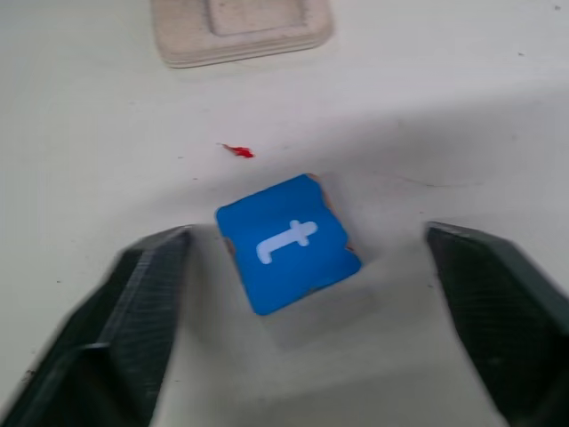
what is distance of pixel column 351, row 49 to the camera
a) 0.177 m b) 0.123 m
b
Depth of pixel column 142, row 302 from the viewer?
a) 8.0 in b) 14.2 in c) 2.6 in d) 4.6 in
c
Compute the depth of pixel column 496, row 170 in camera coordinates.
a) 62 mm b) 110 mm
b
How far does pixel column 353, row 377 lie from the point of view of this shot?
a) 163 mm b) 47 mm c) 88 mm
c
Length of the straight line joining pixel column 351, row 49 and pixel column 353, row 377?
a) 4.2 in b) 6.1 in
a
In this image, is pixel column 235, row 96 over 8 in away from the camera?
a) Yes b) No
b
